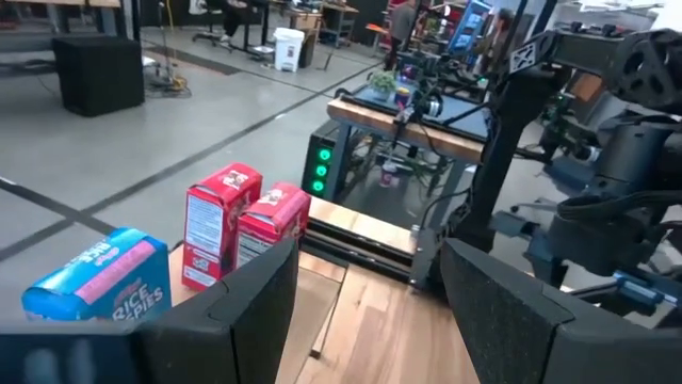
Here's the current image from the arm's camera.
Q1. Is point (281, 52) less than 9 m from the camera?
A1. Yes.

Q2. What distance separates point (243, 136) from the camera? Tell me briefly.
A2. Roughly 3.23 m from the viewpoint.

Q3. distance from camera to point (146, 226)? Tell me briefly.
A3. About 1.90 m from the camera.

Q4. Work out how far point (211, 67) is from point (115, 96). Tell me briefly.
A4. Approximately 2.30 m.

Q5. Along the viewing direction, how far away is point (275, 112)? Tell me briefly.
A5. Maybe 3.97 m.

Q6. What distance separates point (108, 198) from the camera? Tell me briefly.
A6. Close to 2.03 m.

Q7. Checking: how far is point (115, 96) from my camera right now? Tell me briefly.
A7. 2.97 m or so.

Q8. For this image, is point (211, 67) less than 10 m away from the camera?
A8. Yes.

